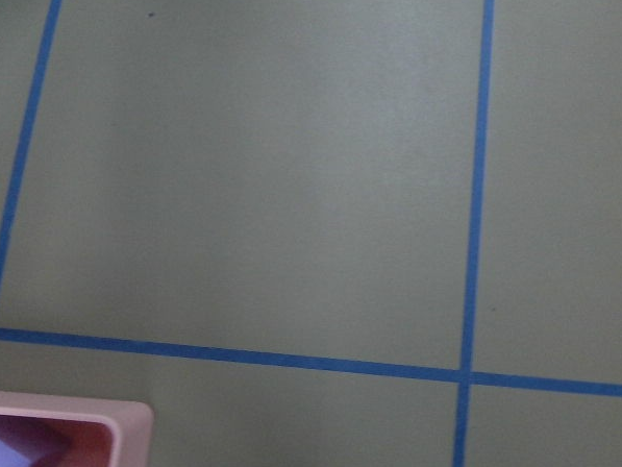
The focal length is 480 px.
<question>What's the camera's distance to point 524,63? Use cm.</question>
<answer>45.0 cm</answer>
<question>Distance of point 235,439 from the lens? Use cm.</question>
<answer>38.4 cm</answer>
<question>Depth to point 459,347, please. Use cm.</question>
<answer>40.3 cm</answer>
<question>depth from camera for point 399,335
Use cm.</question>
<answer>40.2 cm</answer>
